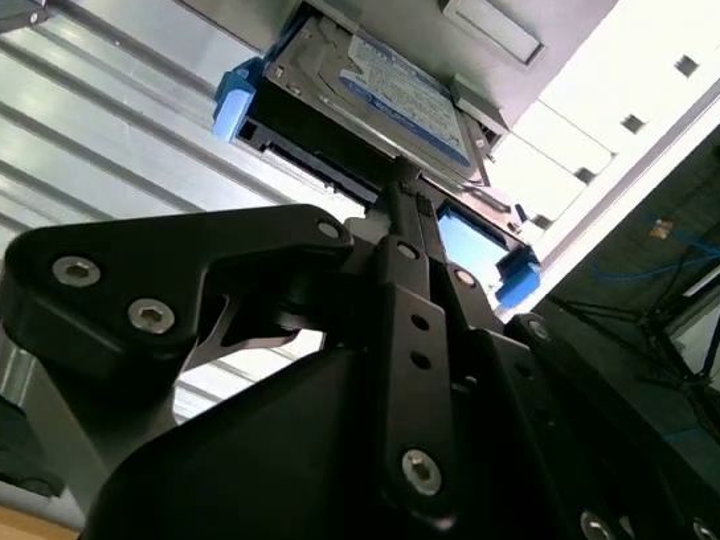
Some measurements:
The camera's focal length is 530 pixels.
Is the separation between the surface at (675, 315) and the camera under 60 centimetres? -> no
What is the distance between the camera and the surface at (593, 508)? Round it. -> ~7 centimetres
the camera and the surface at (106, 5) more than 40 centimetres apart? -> no
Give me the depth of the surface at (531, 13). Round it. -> ~26 centimetres
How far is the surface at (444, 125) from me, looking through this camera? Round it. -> ~22 centimetres
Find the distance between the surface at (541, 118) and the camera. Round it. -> ~30 centimetres
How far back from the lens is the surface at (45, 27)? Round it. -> ~29 centimetres
